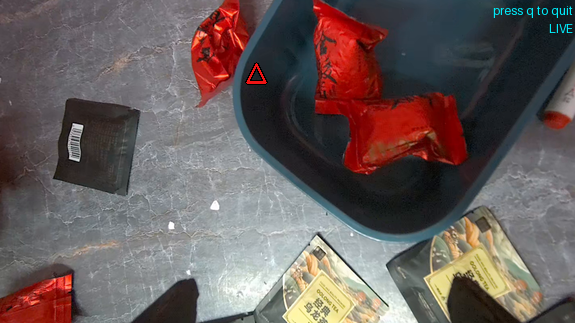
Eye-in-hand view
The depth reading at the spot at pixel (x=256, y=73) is nineteen centimetres.
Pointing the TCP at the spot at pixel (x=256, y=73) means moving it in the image up.
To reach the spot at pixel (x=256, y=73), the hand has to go left.
